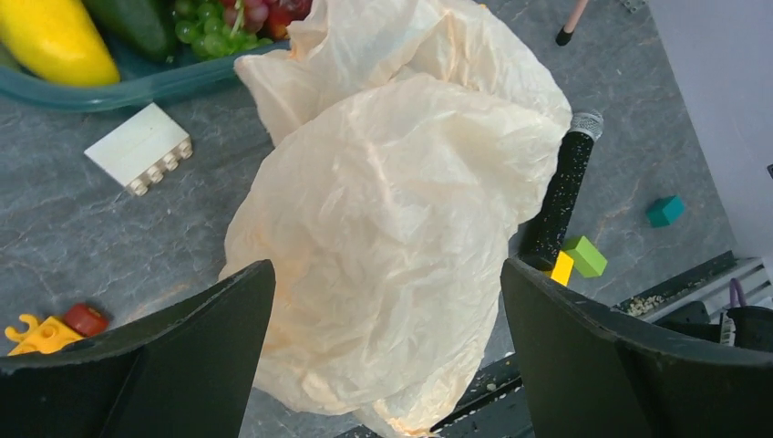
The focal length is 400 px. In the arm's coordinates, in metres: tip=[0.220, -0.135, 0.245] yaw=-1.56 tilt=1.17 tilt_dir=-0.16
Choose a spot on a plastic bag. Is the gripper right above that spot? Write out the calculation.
Plastic bag: at (414, 111)
Where the gripper would land: (353, 281)
Error right in the image: about 0.019 m
Error up in the image: about 0.077 m
Image right, in the arm's axes = (cos(yaw), sin(yaw)) = (cos(-1.56), sin(-1.56)) = (0.011, -1.000)
Image up, in the arm's axes = (-sin(yaw), cos(yaw)) = (1.000, 0.011)
Move = error right * image right + error up * image up = 0.019 * (0.011, -1.000) + 0.077 * (1.000, 0.011) = (0.077, -0.018) m
Target = tip + move = (0.220, -0.135) + (0.077, -0.018) = (0.297, -0.153) m
Distance to move = sqrt(0.077^2 + (-0.018)^2) = 0.079 m
Lined up (within 0.02 m)? 0.079 >= 0.02, so no
